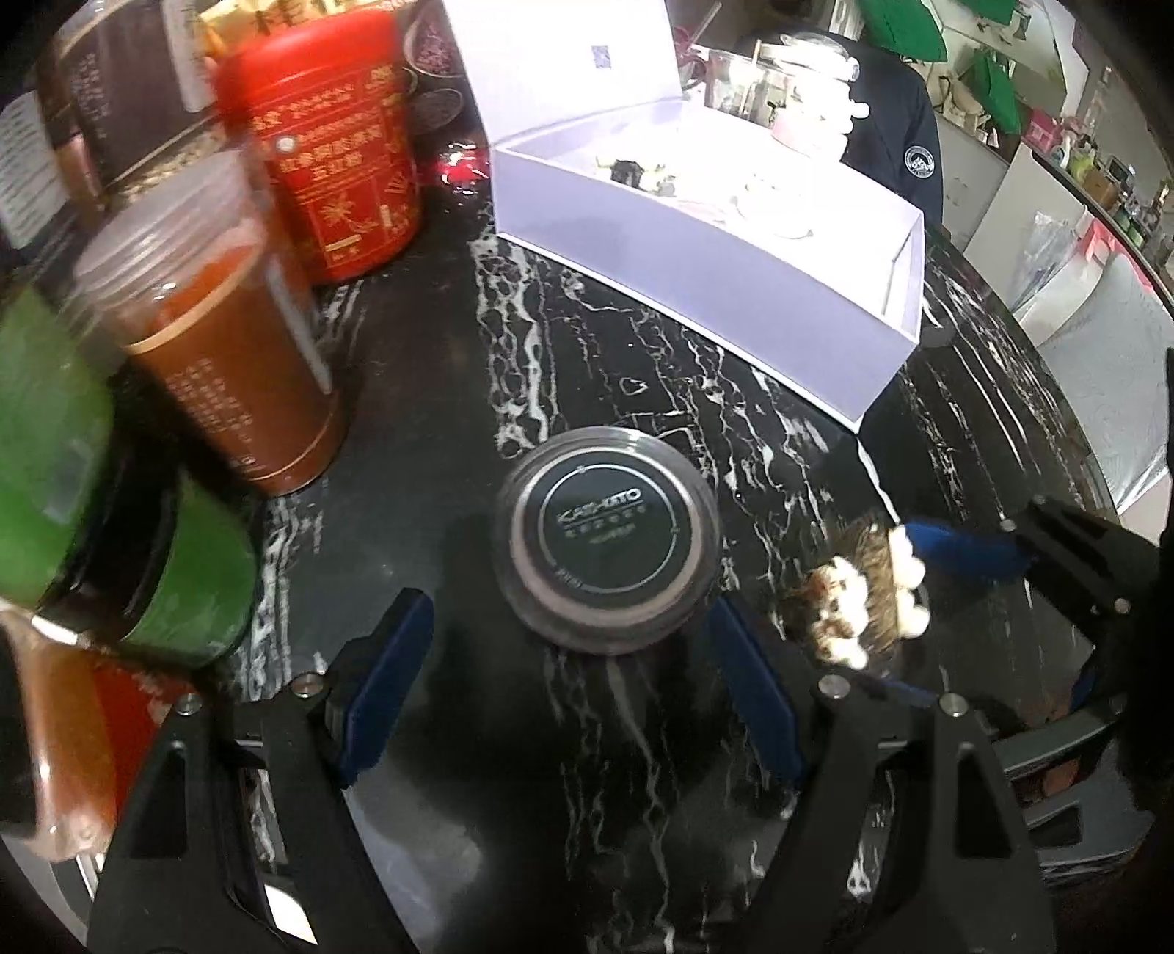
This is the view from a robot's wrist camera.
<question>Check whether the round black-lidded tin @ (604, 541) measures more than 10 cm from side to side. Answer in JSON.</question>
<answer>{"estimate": false}</answer>
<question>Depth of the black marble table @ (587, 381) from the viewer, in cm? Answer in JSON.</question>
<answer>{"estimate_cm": 18.8}</answer>
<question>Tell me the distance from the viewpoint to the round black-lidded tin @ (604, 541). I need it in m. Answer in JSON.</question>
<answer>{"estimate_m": 0.121}</answer>
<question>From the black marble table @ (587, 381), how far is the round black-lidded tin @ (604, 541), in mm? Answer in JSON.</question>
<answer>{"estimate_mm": 87}</answer>
